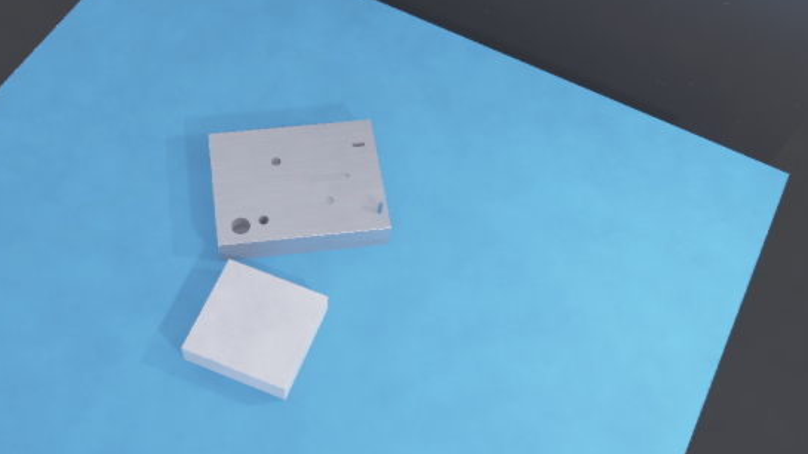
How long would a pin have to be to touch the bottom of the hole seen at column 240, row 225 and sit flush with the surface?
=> 0.8 inches
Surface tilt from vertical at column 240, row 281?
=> 90°
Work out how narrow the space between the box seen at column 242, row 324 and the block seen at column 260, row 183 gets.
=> 0.6 inches
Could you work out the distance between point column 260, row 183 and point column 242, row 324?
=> 7.2 inches
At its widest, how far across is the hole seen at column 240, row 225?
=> 0.9 inches
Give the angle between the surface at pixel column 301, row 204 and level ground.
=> 0°
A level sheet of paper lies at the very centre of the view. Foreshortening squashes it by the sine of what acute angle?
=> 58°
